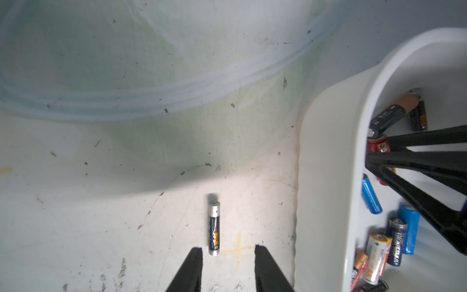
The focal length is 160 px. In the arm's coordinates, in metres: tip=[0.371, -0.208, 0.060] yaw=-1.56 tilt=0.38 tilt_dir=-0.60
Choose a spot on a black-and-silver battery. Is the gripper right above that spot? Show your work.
Black-and-silver battery: pixel (214, 228)
Going straight down, the gripper lands at: (218, 213)
Gap right in the picture ≈ -0.004 m
Gap up in the picture ≈ -0.012 m
Picture right, in the arm's axes = (cos(yaw), sin(yaw)) = (cos(-1.56), sin(-1.56)) = (0.011, -1.000)
Picture up, in the arm's axes = (-sin(yaw), cos(yaw)) = (1.000, 0.011)
Move = gap right × picture right + gap up × picture up = -0.004 × (0.011, -1.000) + (-0.012) × (1.000, 0.011) = (-0.012, 0.004) m
Target = tip + move = (0.371, -0.208) + (-0.012, 0.004) = (0.359, -0.204) m
Distance to move = √((-0.012)² + 0.004²) = 0.013 m
Lined up (within 0.02 m)? 0.013 < 0.02, so yes
